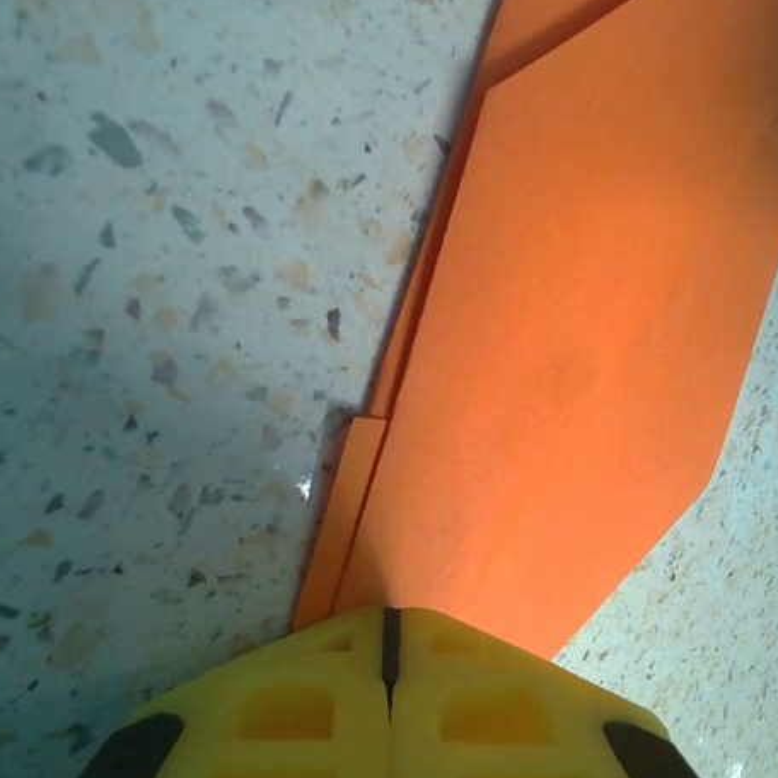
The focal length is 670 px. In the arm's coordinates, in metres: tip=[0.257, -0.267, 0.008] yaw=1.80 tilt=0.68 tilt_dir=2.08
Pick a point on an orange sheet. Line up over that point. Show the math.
Orange sheet: at (633, 174)
Spot straight below the gripper: (381, 635)
Offset right in the image ≈ 0.047 m
Offset up in the image ≈ 0.063 m
Image right, in the arm's axes = (cos(yaw), sin(yaw)) = (cos(1.80), sin(1.80)) = (-0.227, 0.974)
Image up, in the arm's axes = (-sin(yaw), cos(yaw)) = (-0.974, -0.227)
Move = offset right × image right + offset up × image up = 0.047 × (-0.227, 0.974) + 0.063 × (-0.974, -0.227) = (-0.072, 0.031) m
Target = tip + move = (0.257, -0.267) + (-0.072, 0.031) = (0.185, -0.236) m
Length of the move = √((-0.072)² + 0.031²) = 0.078 m
Lined up to begin with (within 0.02 m)? 0.078 ≥ 0.02, so no
